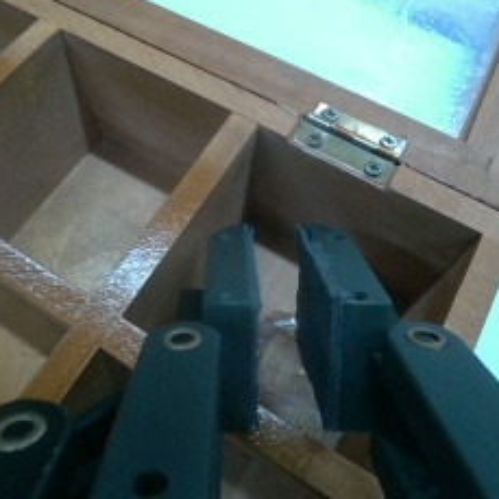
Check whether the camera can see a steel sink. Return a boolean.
false
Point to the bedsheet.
The camera can't see the bedsheet from here.
